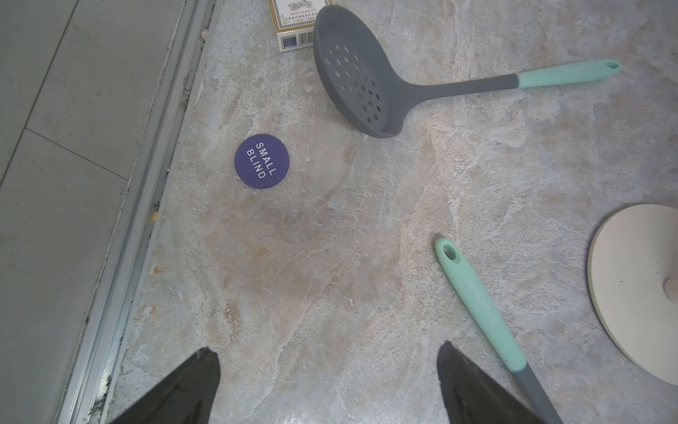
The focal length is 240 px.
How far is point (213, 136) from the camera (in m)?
0.213
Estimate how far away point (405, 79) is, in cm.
23.4
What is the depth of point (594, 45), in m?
0.250
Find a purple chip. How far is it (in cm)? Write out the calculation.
Position in the image: (261, 161)
Edge pixels: (234, 161), (289, 161)
Size in the image = 289 − 234 = 55 px
Real size ≈ 4.8 cm
Depth = focal length × real size / size in the image = 240 × 4.8 / 55 = 20.9 cm
